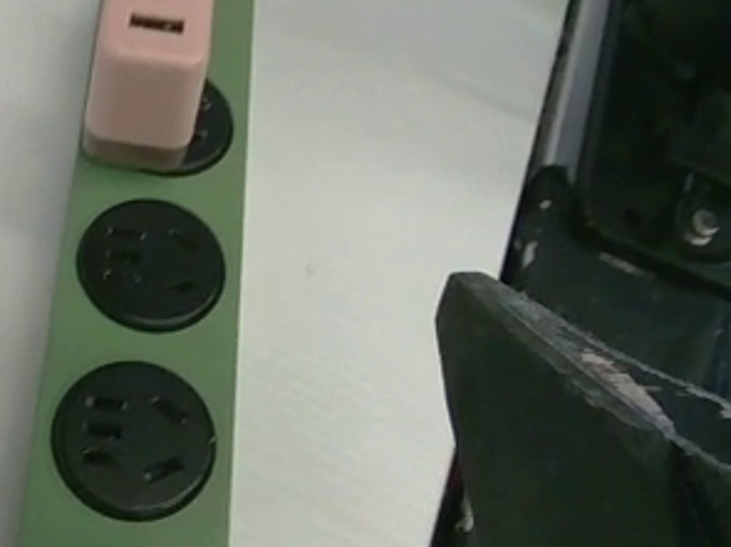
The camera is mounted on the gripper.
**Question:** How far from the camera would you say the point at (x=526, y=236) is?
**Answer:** Maybe 33.9cm.

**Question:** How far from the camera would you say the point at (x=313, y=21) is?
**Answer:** Maybe 35.6cm.

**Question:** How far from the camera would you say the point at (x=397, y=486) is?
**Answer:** Maybe 28.6cm.

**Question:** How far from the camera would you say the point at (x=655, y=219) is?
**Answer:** Maybe 34.5cm.

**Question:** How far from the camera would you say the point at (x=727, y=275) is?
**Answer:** Maybe 34.2cm.

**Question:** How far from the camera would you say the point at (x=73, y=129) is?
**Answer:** Maybe 30.6cm.

